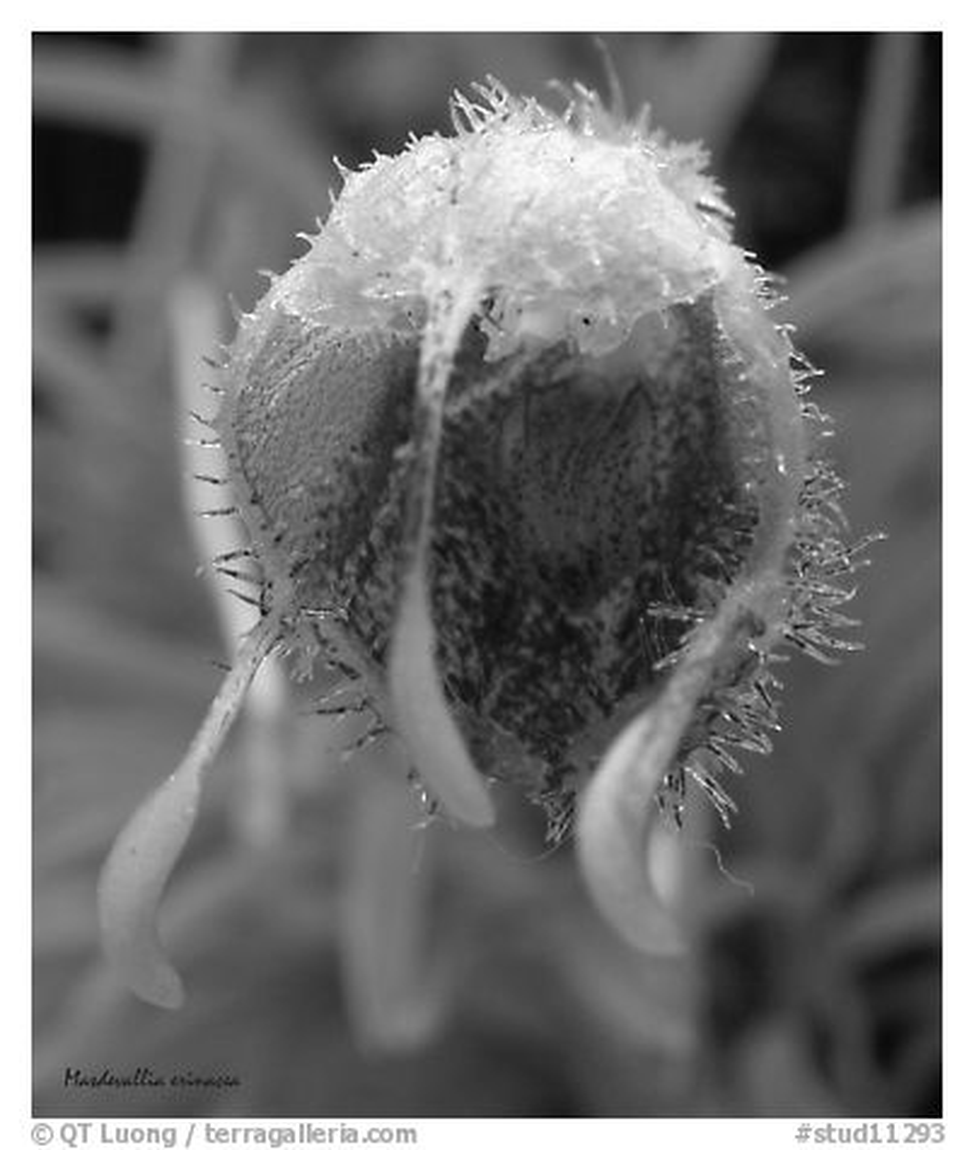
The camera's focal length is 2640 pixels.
Tell me how wide the orchid flower is. No need to be exact. Say it as you would aloud.

One centimetre

